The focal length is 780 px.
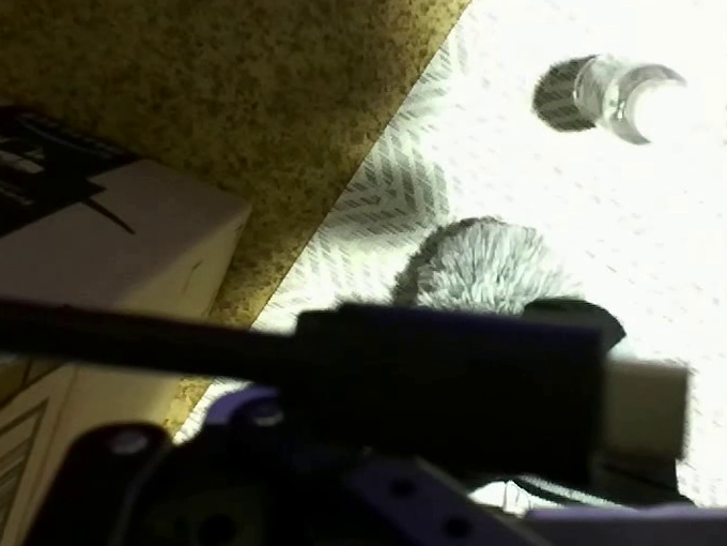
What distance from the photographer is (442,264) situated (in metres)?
0.385

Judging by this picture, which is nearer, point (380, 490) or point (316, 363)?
point (380, 490)

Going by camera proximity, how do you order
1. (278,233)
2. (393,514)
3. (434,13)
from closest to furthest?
(393,514) → (434,13) → (278,233)

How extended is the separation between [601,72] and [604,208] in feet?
0.257

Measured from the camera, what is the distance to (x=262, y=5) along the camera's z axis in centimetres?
39.0

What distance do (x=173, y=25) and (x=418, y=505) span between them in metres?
0.356

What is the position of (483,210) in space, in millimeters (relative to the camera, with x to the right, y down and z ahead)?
(63, -33, 408)

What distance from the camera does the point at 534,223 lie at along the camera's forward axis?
16.06 inches

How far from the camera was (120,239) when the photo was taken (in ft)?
0.966

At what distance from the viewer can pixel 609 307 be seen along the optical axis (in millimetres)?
417

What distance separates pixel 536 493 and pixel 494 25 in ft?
0.778

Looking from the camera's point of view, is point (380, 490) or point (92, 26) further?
point (92, 26)

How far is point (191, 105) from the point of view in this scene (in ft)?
1.335

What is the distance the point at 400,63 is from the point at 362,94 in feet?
0.080

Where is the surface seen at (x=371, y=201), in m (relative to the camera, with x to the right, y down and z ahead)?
(0.005, -0.038, 0.412)

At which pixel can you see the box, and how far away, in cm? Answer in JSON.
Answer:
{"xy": [66, 268], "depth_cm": 25.3}

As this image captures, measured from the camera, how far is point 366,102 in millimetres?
399

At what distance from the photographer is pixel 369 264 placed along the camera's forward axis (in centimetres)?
42.2
